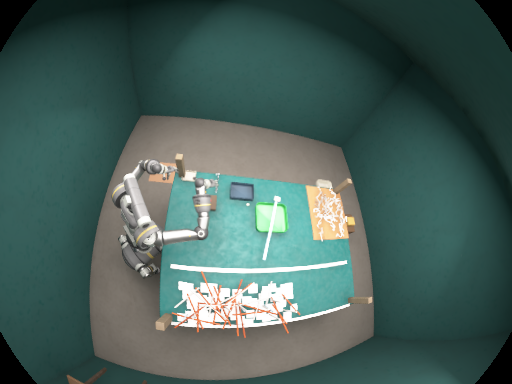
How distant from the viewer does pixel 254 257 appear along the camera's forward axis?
4.691 ft

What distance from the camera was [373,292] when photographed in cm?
227.9

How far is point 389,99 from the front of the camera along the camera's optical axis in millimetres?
2252

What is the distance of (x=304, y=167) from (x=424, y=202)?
84.88 inches

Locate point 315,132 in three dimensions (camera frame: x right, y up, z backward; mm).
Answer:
(1235, 1235, -3360)

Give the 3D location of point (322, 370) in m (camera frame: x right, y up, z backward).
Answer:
(0.871, -2.338, -1.318)

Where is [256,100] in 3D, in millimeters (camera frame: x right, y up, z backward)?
(8, 1543, -2688)

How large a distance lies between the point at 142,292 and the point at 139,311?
0.855 ft

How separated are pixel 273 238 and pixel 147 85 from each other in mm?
3001

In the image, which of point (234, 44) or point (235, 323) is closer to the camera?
point (235, 323)

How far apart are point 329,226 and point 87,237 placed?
115.94 inches

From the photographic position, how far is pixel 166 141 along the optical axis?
2.570m

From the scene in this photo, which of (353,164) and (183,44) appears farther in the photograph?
(353,164)

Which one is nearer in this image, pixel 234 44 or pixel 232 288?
pixel 232 288

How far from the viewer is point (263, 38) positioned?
1.709 m

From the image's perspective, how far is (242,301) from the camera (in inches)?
47.92

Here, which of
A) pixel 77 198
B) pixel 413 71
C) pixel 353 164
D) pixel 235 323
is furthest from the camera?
pixel 353 164

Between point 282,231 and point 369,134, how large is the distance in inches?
110.26

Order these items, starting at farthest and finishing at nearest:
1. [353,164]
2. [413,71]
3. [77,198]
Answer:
[353,164] → [413,71] → [77,198]

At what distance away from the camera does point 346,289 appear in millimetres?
1480

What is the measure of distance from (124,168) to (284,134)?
9.718ft

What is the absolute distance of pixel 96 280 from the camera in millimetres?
1378

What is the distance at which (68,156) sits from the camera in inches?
40.66
